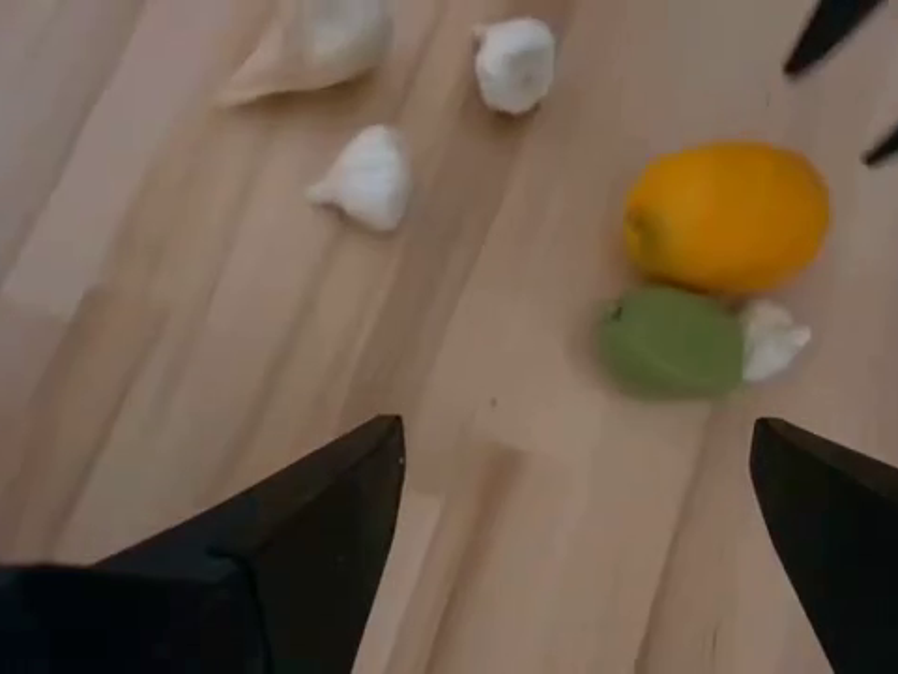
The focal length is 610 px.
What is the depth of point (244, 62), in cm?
21.4
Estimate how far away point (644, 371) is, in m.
0.211
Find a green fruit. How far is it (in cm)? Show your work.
Position in the image: (668, 336)
Edge pixels: (597, 342), (741, 342)
Size in pixels = 741 - 597 = 144 px
Actual size ≈ 5.3 cm
Depth = focal length × actual size / size in pixels = 610 × 5.3 / 144 = 22.5 cm
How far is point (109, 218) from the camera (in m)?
0.205
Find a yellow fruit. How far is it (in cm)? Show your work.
Position in the image: (726, 208)
Edge pixels: (625, 218), (829, 218)
Size in pixels = 829 - 625 = 204 px
Actual size ≈ 7.5 cm
Depth = focal length × actual size / size in pixels = 610 × 7.5 / 204 = 22.4 cm
